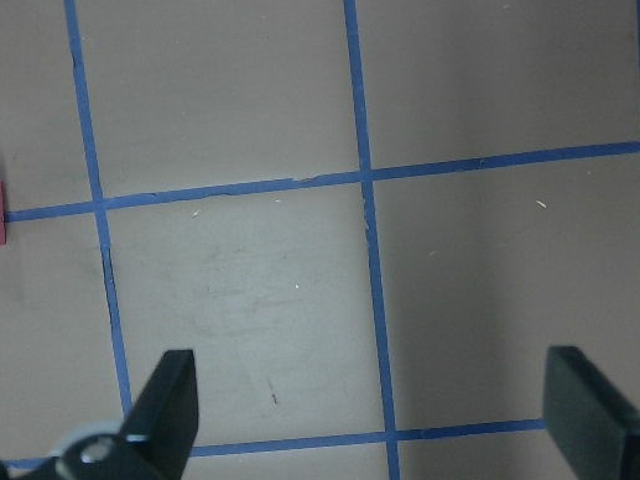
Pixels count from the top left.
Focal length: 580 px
(1) Quick one: depth of the spot at (428, 60)? [cm]
Solution: Close to 48.3 cm.
(2) Given 100 cm, is the spot at (411, 395) nearer the camera than that? Yes or no?
Solution: Yes
(3) Tell me the distance between the camera and the spot at (302, 194). [cm]
Solution: 50.6 cm or so.
